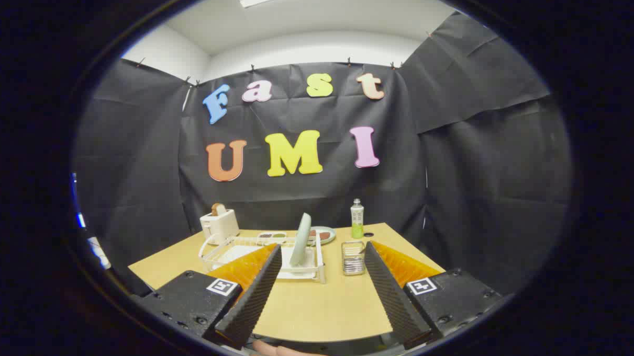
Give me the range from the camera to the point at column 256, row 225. About 102.1 cm.
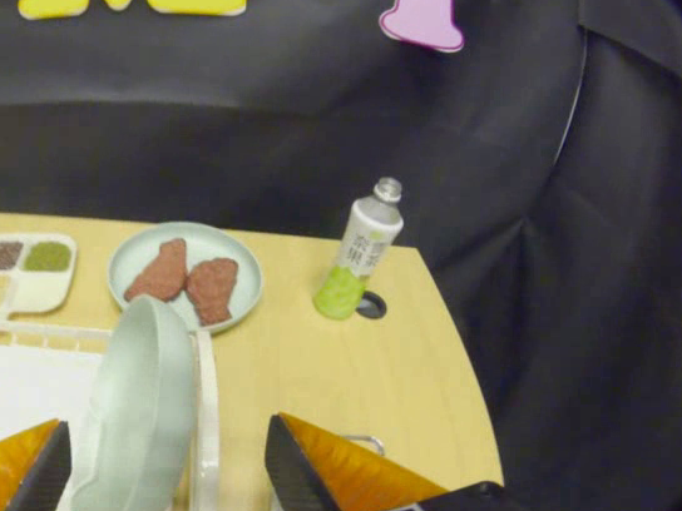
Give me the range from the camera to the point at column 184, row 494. About 27.6 cm.
